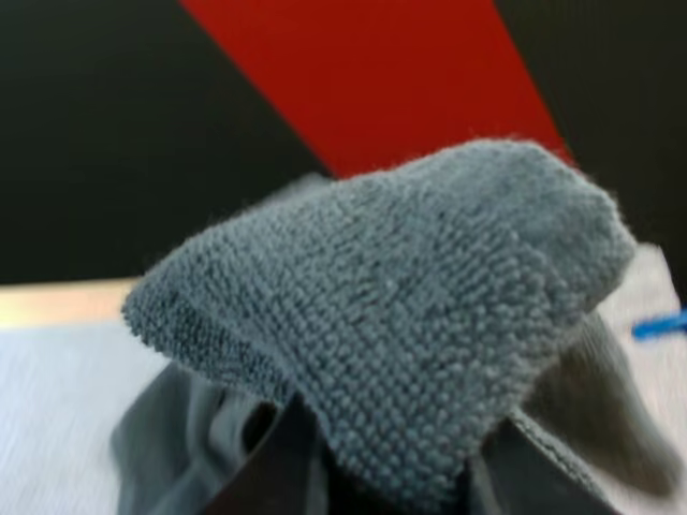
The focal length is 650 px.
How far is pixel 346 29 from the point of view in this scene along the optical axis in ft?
2.020

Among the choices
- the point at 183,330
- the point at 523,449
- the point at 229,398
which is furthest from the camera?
the point at 229,398

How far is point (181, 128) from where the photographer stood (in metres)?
0.712

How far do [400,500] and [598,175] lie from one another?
673 millimetres

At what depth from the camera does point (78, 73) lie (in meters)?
0.705

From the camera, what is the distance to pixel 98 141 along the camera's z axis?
0.714 metres

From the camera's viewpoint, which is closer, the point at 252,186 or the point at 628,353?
the point at 628,353

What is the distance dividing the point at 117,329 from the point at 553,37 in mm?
460

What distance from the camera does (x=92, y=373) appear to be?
53.5 centimetres

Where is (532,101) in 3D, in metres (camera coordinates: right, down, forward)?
(0.176, -0.161, 0.637)

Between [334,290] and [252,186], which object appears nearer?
[334,290]

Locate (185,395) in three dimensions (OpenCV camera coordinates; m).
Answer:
(-0.118, 0.091, 0.468)

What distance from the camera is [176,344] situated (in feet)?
0.424

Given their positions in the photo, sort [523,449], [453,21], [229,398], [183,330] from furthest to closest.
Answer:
[453,21] > [229,398] > [183,330] > [523,449]

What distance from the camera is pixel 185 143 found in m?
0.717

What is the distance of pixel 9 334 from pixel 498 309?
1.879 ft

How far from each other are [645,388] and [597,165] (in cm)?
30.3

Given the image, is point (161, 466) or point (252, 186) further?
point (252, 186)

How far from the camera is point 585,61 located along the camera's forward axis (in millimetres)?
601

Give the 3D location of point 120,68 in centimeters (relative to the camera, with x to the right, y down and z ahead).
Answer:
(-24.4, -21.1, 69.7)

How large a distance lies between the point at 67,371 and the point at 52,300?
80 mm

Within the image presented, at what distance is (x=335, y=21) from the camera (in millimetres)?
614

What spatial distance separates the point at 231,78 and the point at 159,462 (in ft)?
1.315
